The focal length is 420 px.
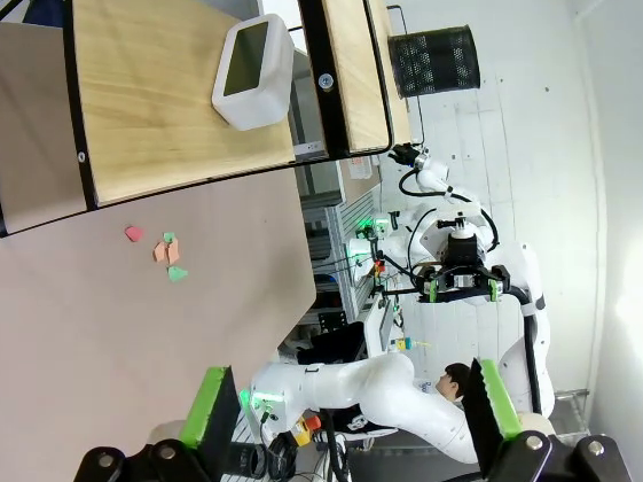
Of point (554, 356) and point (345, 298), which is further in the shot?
point (554, 356)

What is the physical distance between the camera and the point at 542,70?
114.36 inches

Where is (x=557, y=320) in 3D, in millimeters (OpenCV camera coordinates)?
(2190, 717, 3370)

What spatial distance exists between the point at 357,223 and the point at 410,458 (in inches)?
90.10

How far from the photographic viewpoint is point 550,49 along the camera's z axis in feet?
9.27

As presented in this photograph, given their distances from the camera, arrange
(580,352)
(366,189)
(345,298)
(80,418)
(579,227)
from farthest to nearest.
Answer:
(580,352), (579,227), (366,189), (345,298), (80,418)

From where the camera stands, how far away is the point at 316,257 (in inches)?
85.92

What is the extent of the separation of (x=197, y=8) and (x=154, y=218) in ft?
0.94

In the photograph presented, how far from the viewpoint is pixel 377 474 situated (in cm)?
316.0

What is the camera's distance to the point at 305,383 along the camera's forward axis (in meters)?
0.96

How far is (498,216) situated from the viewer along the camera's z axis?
3.35 meters

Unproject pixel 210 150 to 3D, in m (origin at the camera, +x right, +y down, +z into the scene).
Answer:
(-0.112, -0.091, 0.403)

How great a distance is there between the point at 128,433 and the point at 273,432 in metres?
0.63

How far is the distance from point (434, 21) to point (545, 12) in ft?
3.19

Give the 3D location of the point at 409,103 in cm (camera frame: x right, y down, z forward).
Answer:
(75.3, -117.0, 336.4)

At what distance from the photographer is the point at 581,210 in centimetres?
305.7

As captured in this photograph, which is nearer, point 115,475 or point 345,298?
point 115,475

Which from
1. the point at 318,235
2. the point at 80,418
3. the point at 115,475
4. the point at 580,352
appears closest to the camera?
the point at 115,475

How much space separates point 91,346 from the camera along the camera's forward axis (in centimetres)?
40.8

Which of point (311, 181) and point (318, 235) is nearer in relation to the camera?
point (318, 235)

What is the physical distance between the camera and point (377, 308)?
2.36 metres

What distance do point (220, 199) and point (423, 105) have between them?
119.07 inches

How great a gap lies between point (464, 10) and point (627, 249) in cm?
232.0
